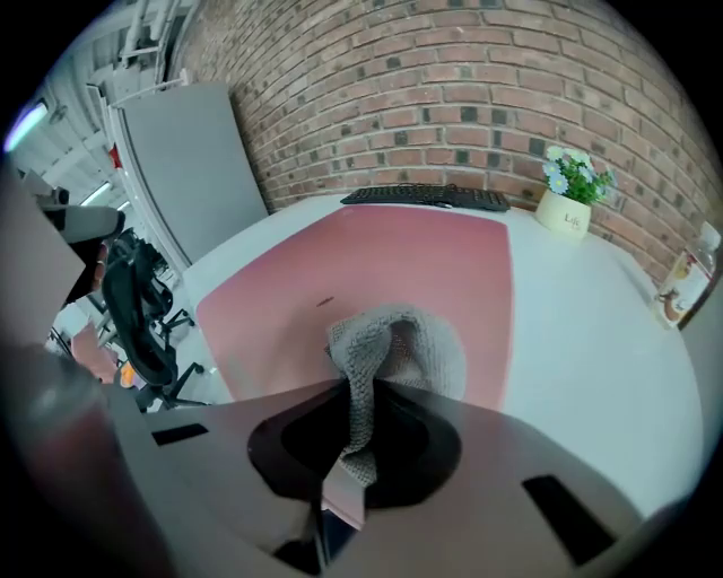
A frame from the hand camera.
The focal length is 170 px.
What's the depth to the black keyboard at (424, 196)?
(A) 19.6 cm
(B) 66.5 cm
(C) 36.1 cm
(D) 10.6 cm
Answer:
(C) 36.1 cm
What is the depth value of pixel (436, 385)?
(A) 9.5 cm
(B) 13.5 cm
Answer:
(A) 9.5 cm
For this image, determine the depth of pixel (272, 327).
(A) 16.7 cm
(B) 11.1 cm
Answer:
(A) 16.7 cm
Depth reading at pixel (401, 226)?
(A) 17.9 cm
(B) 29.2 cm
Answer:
(B) 29.2 cm
